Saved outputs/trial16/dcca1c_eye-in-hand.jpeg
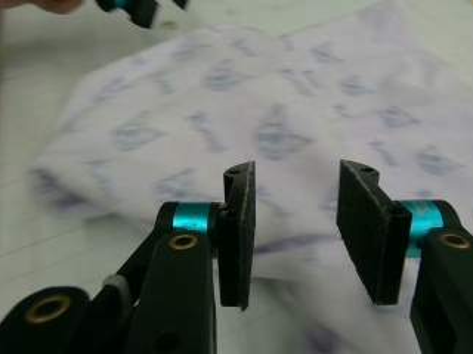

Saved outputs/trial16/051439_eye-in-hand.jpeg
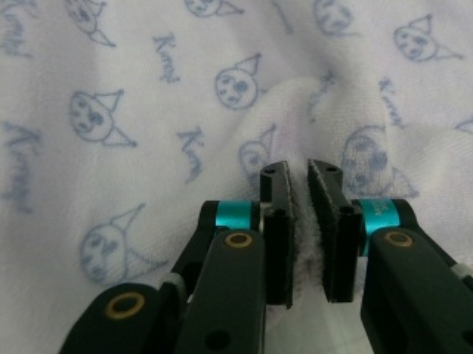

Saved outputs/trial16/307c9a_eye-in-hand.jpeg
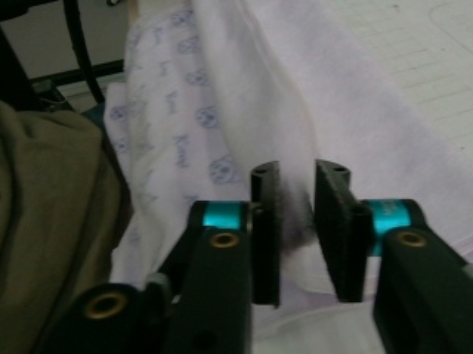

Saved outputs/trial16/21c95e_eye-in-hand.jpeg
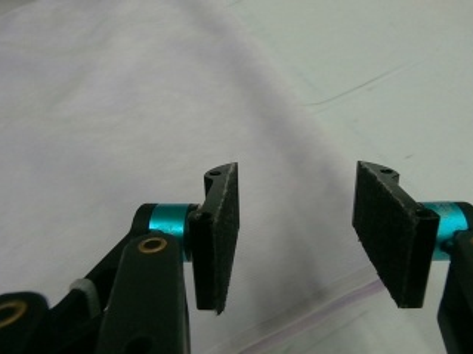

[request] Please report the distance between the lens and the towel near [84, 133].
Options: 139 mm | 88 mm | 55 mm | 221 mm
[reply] 221 mm
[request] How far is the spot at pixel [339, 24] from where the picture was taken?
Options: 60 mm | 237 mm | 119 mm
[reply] 237 mm
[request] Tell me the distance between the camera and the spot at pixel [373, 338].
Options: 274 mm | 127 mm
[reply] 127 mm
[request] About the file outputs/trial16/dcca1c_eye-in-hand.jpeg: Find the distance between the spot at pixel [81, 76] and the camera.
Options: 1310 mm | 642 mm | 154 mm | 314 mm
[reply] 314 mm
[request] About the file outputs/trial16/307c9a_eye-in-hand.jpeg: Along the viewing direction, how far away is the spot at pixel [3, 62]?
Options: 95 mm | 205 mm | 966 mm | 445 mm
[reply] 445 mm
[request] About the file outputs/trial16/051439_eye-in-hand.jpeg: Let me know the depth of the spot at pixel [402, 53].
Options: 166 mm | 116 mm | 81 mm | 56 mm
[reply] 116 mm
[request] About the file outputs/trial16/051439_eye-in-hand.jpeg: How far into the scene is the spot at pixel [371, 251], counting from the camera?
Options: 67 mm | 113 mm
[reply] 67 mm
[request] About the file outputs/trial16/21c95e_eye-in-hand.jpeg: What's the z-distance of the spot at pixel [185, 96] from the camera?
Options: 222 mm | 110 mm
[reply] 222 mm
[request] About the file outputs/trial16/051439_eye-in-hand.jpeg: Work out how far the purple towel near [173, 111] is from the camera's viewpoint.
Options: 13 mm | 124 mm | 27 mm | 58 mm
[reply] 124 mm
